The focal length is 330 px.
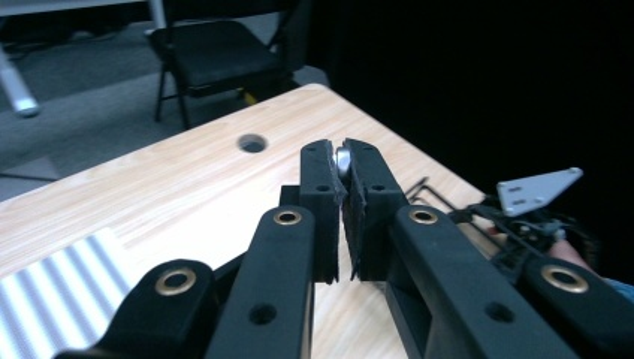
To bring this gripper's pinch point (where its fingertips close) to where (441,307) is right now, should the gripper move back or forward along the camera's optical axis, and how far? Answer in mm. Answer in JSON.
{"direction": "back", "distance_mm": 51}

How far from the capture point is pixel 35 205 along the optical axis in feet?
1.327

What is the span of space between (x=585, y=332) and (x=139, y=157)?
1.768 ft

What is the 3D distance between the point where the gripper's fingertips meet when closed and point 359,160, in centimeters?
1.0

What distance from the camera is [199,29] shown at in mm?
1290

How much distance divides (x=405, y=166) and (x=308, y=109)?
0.724 feet

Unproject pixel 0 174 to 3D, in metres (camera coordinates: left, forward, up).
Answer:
(1.161, 1.184, 0.020)

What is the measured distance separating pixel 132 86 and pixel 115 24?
2.138 feet

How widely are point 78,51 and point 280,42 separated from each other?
1314mm

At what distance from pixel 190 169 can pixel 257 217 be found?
133mm

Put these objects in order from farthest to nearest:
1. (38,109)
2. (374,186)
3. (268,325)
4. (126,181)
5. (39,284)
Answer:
1. (38,109)
2. (126,181)
3. (39,284)
4. (374,186)
5. (268,325)

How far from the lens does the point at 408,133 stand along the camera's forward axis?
126.6 cm

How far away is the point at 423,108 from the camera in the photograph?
1.173m

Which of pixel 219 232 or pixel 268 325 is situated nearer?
pixel 268 325

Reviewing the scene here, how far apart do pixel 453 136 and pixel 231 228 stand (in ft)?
3.011

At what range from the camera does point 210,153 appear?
1.703 ft

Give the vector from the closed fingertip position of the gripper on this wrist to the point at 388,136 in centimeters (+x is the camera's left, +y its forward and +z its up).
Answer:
(-13.3, 52.5, 7.9)

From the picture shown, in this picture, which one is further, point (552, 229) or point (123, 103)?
point (123, 103)

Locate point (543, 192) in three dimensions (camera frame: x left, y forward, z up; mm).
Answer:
(-265, 378, -15)

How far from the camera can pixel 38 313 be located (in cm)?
32.5

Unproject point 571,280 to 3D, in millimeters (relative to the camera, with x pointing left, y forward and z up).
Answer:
(-48, 61, -19)

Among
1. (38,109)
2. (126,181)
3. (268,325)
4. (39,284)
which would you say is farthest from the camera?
(38,109)

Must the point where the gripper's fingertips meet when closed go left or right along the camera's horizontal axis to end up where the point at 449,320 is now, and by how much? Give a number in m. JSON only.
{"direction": "right", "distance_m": 0.018}

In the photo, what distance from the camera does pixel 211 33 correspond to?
4.206 feet

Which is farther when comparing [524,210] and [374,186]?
[524,210]

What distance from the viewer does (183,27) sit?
1270 millimetres

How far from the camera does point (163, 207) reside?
435 millimetres
